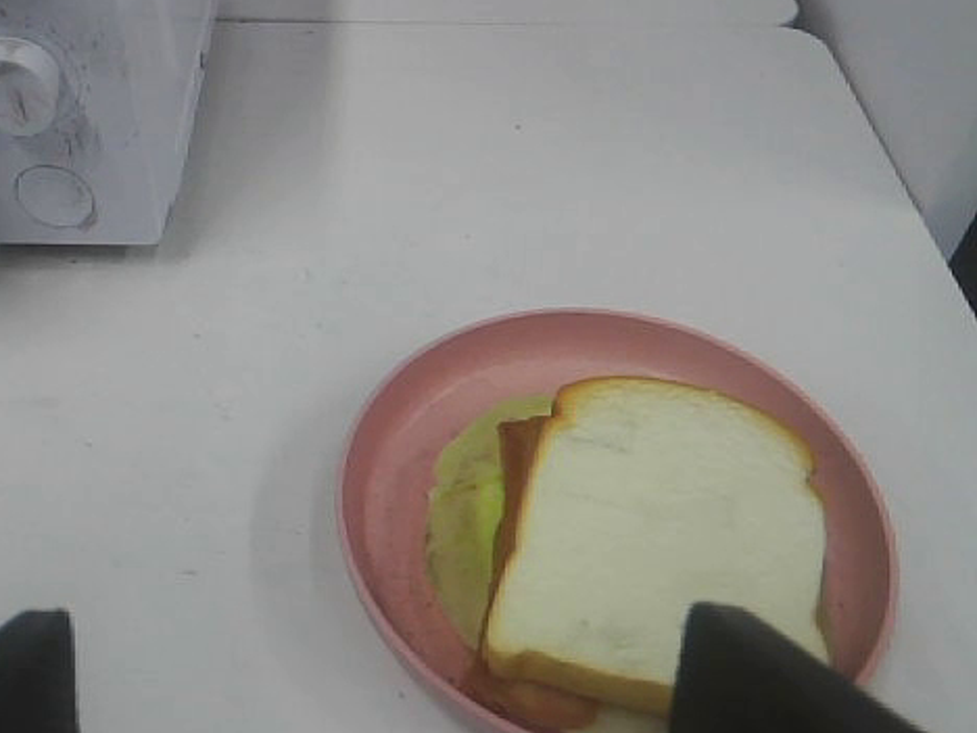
Q1. Could you estimate how far the round button at column 53, row 195 is from the fingertips of the gripper? Report lengths in cm. No need to be exact.
A1. 42 cm.

Q2. In which direction and by how much should the end effector translate sideways to align with the pink plate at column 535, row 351? Report lengths in cm. No need to be exact.
A2. 8 cm to the right.

Q3. Say the depth of the pink plate. Report lengths in cm. No need to be exact.
A3. 47 cm.

